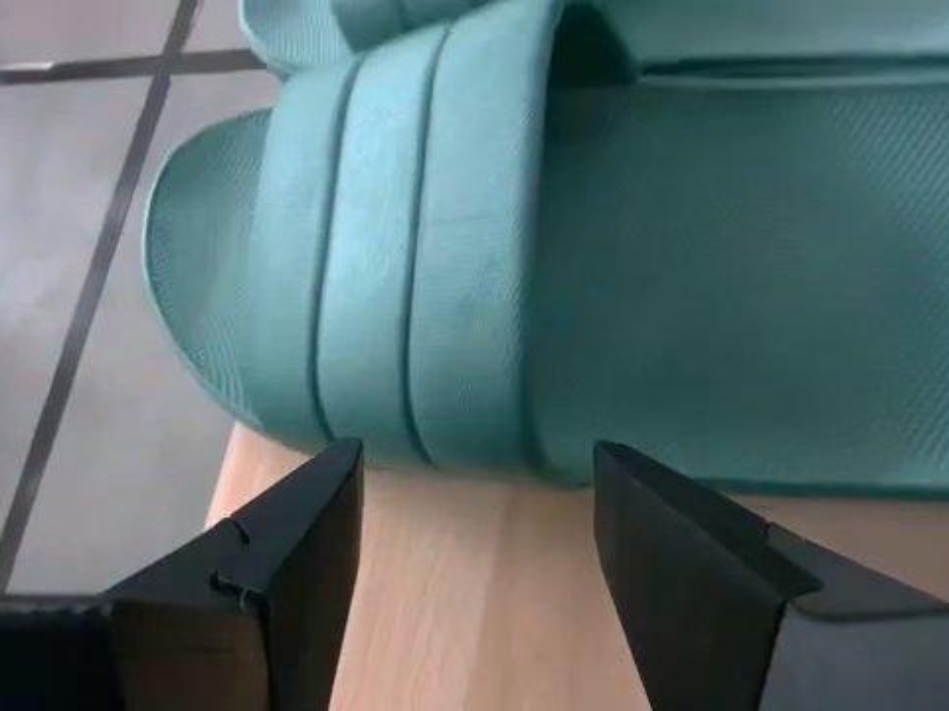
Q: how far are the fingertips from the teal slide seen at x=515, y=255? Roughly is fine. about 4 cm
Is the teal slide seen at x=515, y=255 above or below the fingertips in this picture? above
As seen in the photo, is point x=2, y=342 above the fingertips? yes
